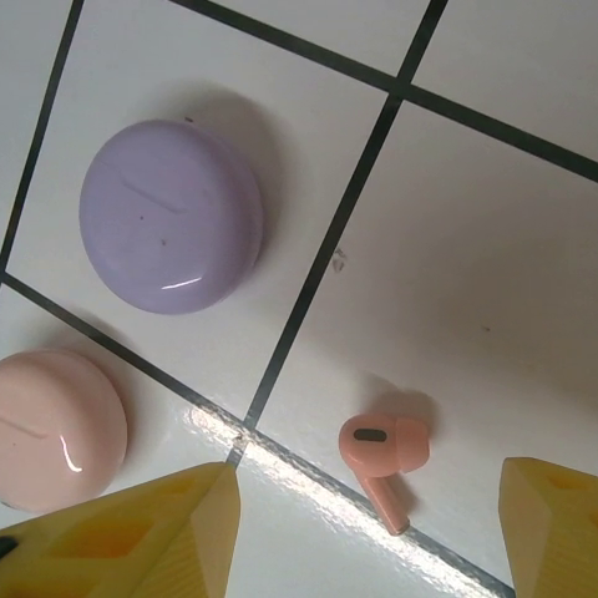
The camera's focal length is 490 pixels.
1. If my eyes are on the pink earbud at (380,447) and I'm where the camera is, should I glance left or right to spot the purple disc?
left
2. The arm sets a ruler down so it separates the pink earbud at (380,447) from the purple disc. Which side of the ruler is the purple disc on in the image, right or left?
left
